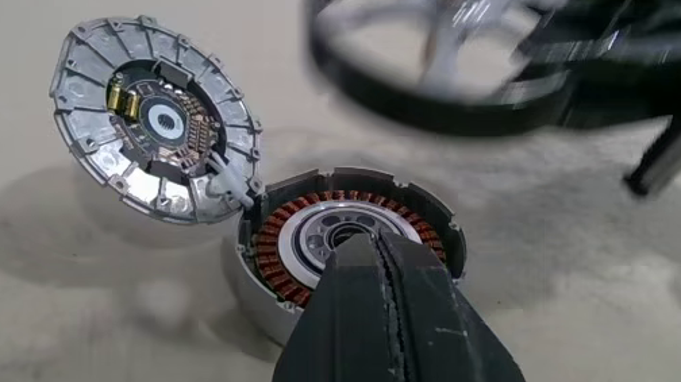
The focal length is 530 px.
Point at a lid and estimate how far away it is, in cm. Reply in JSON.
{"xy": [153, 116], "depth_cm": 20.9}
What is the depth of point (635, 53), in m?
0.123
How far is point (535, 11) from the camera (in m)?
0.137
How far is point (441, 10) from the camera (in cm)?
12.6
